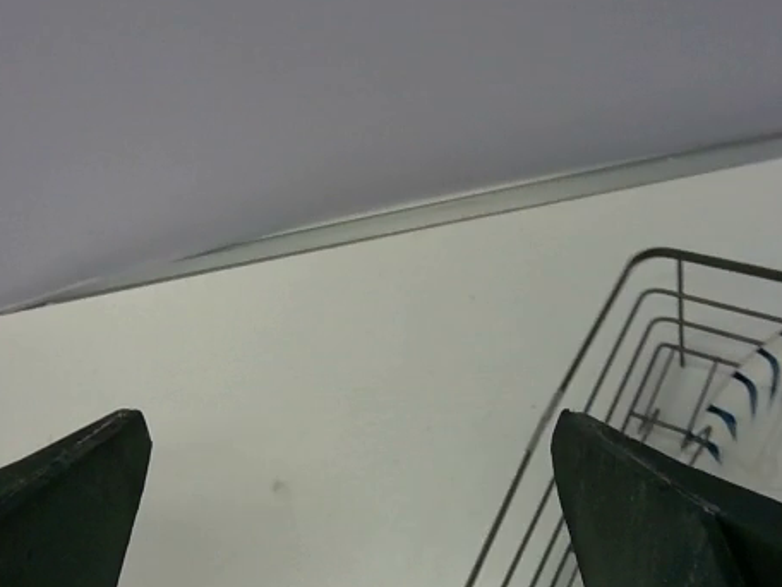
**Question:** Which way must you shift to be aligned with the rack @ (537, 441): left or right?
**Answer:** right

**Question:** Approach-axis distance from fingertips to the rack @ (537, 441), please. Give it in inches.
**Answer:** 7.7

